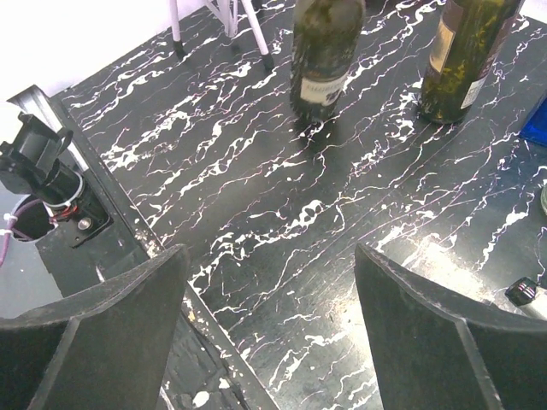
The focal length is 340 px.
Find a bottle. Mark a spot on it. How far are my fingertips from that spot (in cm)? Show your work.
Where the fingertips would meet: pixel (270, 253), depth: about 14.9 cm
Bottle: pixel (473, 29), depth: about 35.6 cm
Ahead = object depth - fingertip depth = 35.6 - 14.9 = 20.7 cm
Right of the fingertips: about 21.7 cm
Down from the fingertips: about -21.2 cm
Total distance = sqrt(ahead^2 + right^2 + down^2) = sqrt(20.7^2 + 21.7^2 + (-21.2)^2) = 36.7 cm
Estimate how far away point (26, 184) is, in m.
0.433
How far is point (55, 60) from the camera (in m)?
0.664
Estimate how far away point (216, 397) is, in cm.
36.8
